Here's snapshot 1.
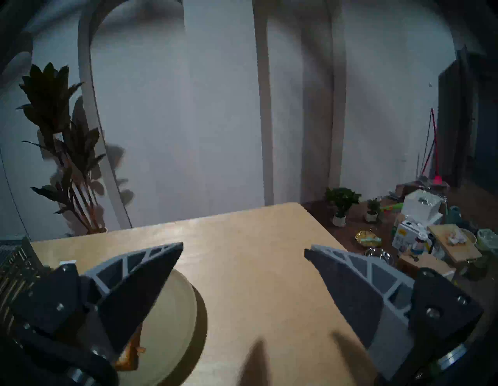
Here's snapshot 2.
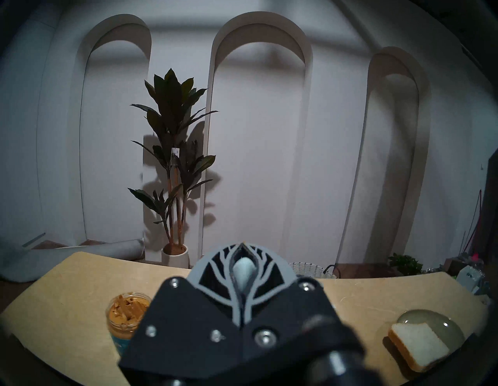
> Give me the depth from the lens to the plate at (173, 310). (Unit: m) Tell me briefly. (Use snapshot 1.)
Roughly 0.22 metres from the viewpoint.
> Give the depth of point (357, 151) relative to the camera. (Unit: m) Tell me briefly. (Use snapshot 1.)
Maybe 1.74 metres.
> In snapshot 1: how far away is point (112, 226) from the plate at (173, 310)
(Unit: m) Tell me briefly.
Just about 1.69 metres.
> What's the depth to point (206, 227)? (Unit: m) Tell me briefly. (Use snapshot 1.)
Approximately 0.41 metres.
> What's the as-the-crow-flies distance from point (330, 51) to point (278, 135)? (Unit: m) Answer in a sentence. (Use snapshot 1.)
I get 0.93 metres.
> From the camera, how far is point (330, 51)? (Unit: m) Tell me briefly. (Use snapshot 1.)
1.55 metres.
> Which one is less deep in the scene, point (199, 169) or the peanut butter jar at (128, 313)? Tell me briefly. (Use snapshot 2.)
Should be the peanut butter jar at (128, 313).
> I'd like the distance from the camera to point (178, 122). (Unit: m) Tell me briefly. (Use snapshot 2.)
1.29 metres or so.
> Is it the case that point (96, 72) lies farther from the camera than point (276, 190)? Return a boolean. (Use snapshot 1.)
False
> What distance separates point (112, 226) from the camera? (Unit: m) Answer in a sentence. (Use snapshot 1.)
The depth is 1.52 metres.
